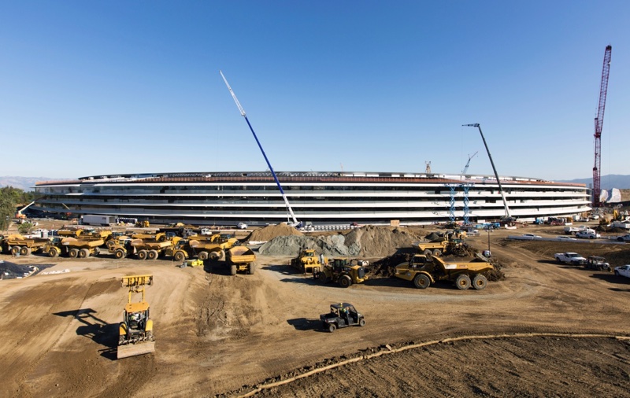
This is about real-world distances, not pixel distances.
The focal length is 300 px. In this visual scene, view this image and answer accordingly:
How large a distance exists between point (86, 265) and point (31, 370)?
2028 centimetres

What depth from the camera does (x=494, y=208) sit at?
254 ft

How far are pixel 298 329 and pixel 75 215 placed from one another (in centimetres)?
8928

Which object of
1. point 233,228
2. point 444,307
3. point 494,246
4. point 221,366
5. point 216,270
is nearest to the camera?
point 221,366

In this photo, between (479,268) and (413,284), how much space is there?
4.85m

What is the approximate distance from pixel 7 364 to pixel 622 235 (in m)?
72.4

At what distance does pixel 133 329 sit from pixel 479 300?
19761 millimetres

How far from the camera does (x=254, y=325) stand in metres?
16.4

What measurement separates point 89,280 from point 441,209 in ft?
229

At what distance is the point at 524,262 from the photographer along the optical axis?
106 feet

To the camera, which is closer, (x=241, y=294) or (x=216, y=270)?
(x=241, y=294)

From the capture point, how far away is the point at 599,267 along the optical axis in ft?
92.2

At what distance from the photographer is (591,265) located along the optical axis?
28688mm

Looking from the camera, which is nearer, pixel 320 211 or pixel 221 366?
pixel 221 366

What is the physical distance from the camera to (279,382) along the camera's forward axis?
35.5 ft

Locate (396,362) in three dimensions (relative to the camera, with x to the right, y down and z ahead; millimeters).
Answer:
(3259, 6566, 12156)

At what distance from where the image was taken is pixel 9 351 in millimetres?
12930

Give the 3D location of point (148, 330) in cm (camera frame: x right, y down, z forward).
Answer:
(-697, 552, 1272)

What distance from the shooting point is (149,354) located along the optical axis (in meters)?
12.6

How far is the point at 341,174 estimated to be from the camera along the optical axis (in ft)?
243

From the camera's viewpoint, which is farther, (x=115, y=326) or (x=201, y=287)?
(x=201, y=287)

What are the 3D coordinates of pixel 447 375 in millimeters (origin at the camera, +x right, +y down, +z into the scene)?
(4914, 6547, 11258)

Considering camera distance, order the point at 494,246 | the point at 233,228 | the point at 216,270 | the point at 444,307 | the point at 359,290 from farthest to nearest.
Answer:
the point at 233,228 > the point at 494,246 > the point at 216,270 > the point at 359,290 > the point at 444,307
